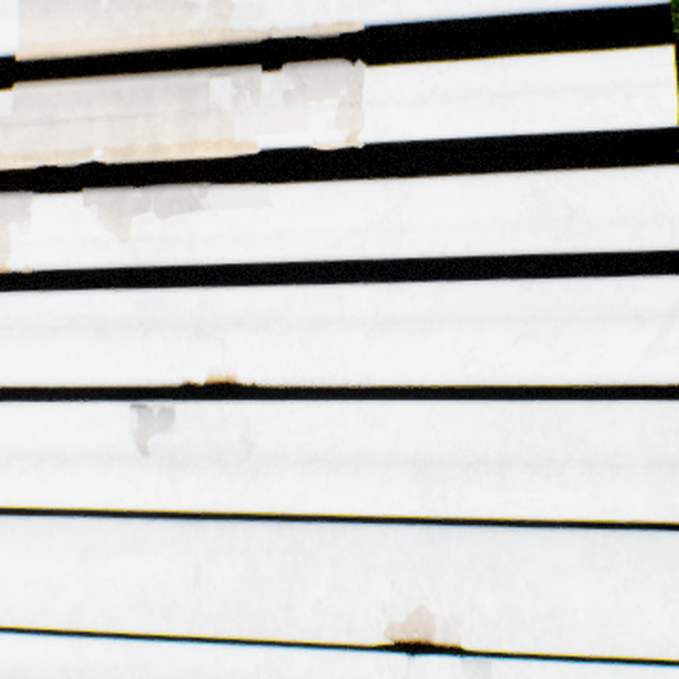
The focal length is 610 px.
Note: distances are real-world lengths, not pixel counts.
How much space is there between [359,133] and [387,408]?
1.77 feet

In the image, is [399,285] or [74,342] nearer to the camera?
[399,285]

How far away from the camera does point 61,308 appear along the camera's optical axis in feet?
4.24

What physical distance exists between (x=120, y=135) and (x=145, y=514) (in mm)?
771

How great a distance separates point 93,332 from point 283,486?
19.6 inches

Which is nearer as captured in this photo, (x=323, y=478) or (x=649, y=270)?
(x=649, y=270)

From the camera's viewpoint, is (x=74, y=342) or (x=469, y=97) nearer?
(x=469, y=97)

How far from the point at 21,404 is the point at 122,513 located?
0.31 metres

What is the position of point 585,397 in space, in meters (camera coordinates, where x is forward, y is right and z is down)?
(1.11, 0.45, 0.10)

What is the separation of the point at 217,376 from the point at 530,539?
0.66 metres

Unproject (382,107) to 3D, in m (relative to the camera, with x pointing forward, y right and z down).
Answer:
(1.15, 0.09, -0.46)

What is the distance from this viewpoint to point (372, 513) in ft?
3.90

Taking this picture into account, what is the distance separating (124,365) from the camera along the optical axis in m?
1.27

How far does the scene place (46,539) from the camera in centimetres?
131

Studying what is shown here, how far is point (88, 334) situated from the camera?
1282mm

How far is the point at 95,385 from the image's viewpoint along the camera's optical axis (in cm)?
128

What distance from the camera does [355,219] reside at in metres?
1.17

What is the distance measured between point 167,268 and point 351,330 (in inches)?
15.7

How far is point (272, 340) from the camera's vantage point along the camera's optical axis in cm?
121

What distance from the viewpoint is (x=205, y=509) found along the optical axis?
125 cm

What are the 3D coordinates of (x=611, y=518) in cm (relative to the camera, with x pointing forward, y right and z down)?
(111, 49, 31)
